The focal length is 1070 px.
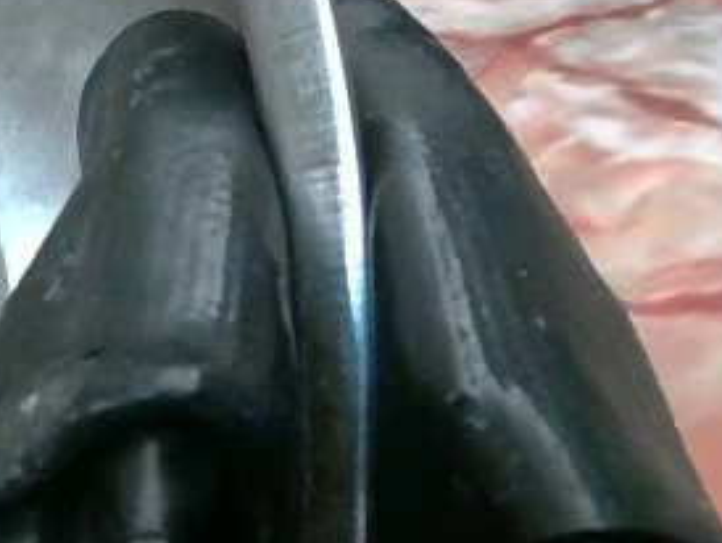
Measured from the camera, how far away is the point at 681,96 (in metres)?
0.42

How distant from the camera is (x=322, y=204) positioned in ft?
0.22

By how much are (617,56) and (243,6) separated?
1.346 feet

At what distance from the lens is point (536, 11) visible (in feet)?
1.68

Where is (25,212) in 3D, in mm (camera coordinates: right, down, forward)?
(-37, -6, 115)

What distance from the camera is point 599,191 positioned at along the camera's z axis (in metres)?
0.37

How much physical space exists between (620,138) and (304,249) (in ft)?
1.15

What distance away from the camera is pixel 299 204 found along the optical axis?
0.07 metres

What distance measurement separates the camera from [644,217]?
0.35 metres

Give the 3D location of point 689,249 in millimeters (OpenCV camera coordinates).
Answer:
(97, -7, 335)

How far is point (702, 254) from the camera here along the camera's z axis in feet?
1.09

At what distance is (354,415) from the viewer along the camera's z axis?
6.5 cm

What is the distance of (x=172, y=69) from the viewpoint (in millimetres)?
73

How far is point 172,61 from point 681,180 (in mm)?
319

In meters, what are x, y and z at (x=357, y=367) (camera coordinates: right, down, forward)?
(-0.001, 0.006, 0.065)
